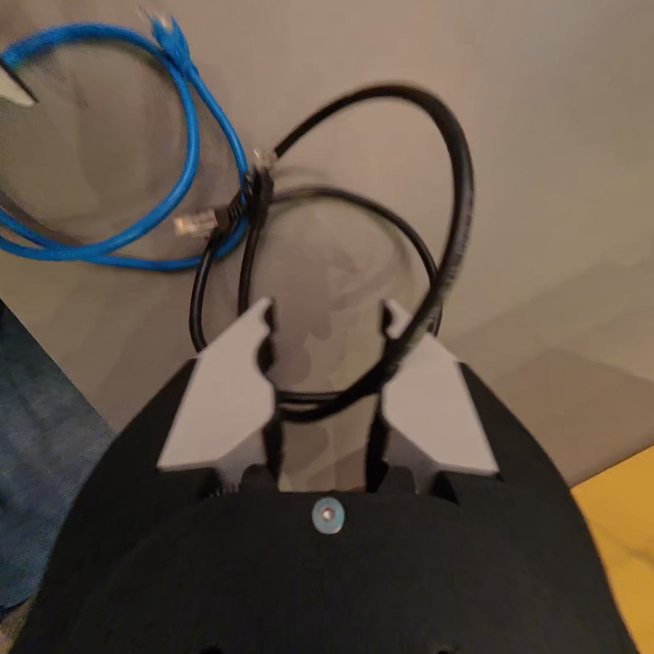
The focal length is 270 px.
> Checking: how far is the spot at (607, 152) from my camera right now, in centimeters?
17.8 centimeters
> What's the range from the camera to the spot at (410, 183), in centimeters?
17.6 centimeters
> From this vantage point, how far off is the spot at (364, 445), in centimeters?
18.2 centimeters
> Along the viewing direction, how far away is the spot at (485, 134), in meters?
0.176 meters
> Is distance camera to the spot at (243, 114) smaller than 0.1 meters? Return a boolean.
False
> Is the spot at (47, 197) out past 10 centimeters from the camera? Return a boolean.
True
